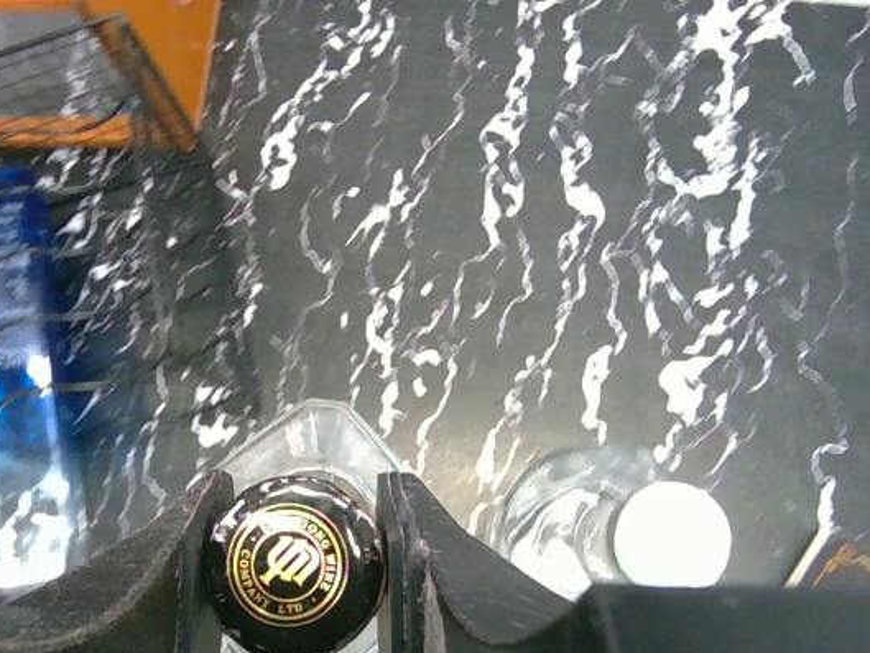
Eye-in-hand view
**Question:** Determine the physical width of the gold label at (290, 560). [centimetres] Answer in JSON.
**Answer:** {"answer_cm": 1.8}

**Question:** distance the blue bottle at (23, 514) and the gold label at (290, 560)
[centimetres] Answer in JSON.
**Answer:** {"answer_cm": 35.4}

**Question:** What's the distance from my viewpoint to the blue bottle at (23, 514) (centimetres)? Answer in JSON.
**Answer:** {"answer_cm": 41.3}

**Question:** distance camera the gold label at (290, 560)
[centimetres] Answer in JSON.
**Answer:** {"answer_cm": 11.0}

